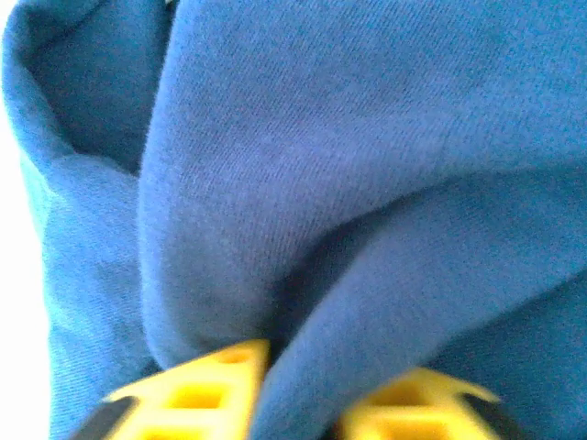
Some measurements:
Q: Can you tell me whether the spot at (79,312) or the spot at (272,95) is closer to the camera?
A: The spot at (272,95)
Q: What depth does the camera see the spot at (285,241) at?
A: About 67 mm
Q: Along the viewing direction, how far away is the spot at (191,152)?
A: About 65 mm
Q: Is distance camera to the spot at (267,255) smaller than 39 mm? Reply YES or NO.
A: NO
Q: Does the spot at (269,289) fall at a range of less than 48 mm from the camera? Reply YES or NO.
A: NO
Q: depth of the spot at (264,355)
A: About 77 mm
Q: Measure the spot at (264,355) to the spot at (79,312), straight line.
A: About 51 mm
